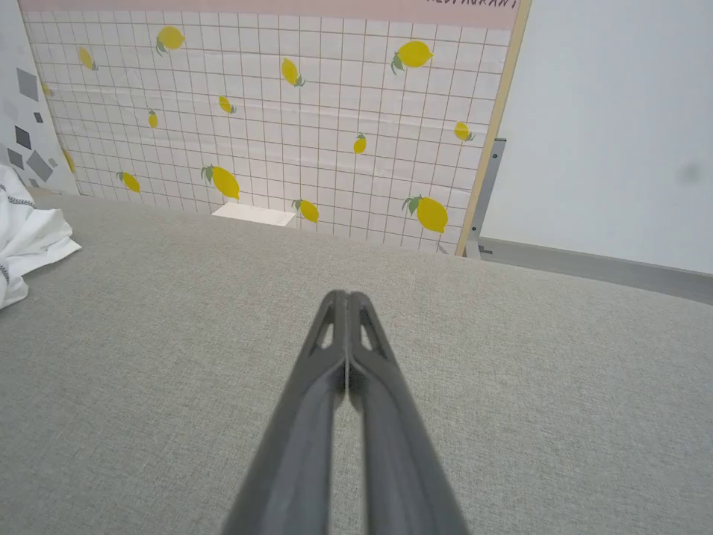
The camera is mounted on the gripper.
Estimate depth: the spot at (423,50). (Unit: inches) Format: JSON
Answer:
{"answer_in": 30.6}
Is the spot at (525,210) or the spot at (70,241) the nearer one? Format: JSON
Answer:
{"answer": "spot at (70,241)"}
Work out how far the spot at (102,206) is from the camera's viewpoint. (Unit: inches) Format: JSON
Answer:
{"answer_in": 20.5}
